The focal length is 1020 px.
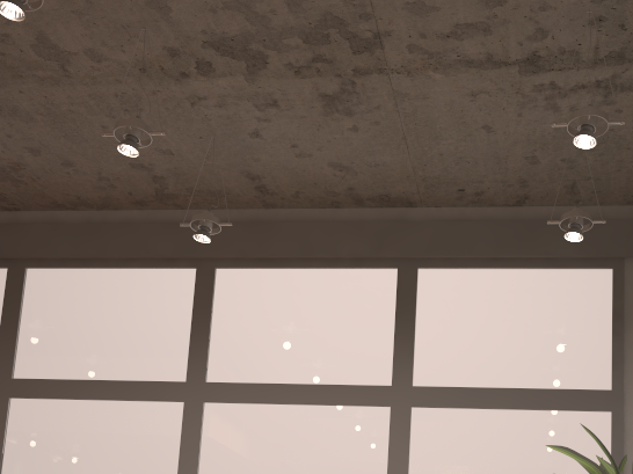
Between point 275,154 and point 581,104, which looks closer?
point 581,104

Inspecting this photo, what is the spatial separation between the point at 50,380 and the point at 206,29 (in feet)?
7.22

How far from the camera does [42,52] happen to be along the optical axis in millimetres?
4032

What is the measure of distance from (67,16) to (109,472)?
2212mm

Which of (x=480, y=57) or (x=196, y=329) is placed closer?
(x=480, y=57)

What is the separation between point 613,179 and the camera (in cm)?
465

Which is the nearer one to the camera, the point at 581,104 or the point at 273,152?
the point at 581,104

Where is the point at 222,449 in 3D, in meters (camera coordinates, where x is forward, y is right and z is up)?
(4.86, -0.46, -1.01)

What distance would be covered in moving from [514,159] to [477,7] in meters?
1.14

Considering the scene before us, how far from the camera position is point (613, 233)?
4818 millimetres

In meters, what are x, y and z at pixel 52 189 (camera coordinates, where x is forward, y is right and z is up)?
(5.25, -1.30, 0.22)

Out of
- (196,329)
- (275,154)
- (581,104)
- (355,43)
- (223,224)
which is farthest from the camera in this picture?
(196,329)

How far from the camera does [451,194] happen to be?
4938 millimetres

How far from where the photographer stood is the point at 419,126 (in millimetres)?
4335

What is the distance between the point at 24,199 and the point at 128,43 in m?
1.76

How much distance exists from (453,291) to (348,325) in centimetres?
53

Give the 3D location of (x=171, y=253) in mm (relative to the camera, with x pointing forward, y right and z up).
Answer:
(5242, -729, -86)

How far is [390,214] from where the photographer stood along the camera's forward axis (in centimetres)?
513

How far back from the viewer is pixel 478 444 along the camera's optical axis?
4622 mm

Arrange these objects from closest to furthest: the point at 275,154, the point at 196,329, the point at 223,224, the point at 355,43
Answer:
1. the point at 355,43
2. the point at 223,224
3. the point at 275,154
4. the point at 196,329

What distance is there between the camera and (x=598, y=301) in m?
4.76

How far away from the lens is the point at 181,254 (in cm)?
523

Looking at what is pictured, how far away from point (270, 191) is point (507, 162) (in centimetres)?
117
